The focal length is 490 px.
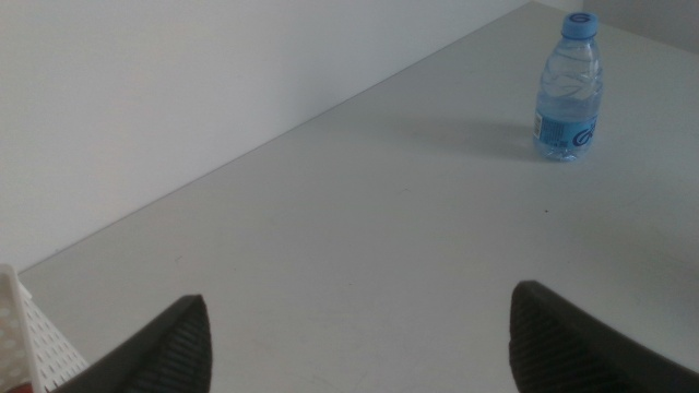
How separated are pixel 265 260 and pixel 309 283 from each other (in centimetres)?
6.6

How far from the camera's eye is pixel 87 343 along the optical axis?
1.708ft

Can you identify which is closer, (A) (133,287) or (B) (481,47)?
(A) (133,287)

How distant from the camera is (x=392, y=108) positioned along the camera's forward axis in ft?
2.33

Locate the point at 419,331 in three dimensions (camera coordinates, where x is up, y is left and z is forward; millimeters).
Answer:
(-122, -60, 455)

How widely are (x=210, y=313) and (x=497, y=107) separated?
44.4cm

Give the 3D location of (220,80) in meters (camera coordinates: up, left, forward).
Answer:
(0.147, 0.167, 0.614)

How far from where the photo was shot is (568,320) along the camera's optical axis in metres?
0.09

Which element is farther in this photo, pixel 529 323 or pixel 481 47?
pixel 481 47

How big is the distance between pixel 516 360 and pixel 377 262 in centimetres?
40.7

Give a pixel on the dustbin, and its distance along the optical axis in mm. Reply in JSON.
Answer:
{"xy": [32, 338], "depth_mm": 357}

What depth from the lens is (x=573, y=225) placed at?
19.87 inches

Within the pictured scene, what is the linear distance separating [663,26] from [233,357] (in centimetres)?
91.6

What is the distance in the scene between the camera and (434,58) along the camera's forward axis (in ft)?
2.56

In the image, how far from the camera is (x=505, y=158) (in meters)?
0.59

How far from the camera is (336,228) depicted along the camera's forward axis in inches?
22.30

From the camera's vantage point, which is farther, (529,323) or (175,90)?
(175,90)

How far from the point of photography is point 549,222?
20.23 inches
